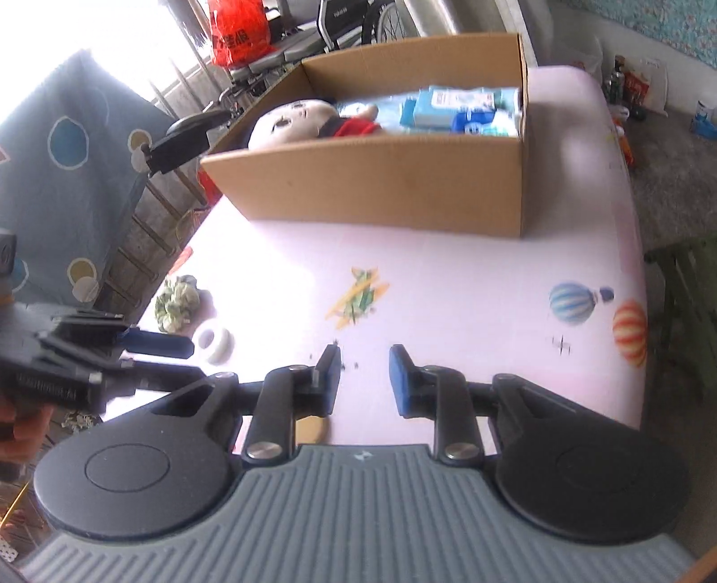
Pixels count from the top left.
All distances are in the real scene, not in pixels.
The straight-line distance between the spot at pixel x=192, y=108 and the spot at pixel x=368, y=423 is 180.5 cm.
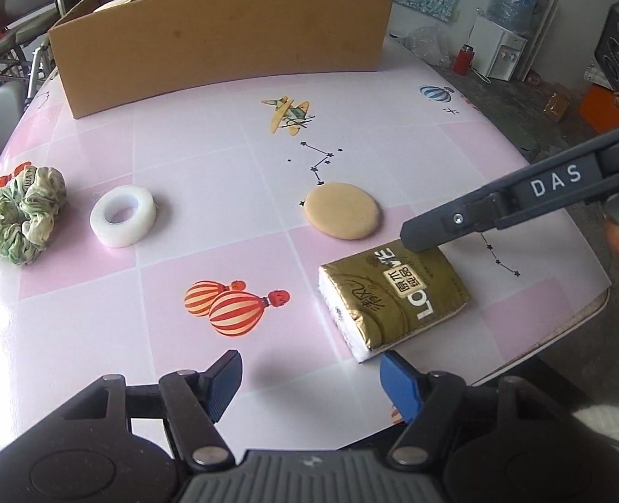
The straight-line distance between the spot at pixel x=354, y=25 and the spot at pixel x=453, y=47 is 192.5 cm.
